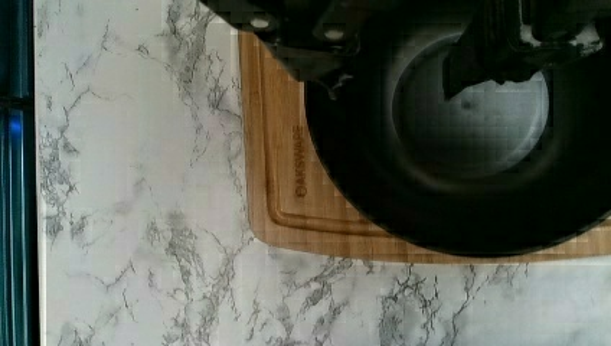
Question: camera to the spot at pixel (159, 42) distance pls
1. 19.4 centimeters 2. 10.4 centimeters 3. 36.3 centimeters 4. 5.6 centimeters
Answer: 3

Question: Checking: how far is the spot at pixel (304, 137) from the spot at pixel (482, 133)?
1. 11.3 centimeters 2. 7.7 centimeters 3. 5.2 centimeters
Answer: 1

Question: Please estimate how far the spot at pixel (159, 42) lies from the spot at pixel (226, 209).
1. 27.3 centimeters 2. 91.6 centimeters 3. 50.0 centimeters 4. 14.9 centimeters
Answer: 4

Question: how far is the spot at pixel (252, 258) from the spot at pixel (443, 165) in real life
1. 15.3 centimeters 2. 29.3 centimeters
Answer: 1

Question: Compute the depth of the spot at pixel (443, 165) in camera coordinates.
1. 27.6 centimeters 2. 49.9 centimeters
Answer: 1

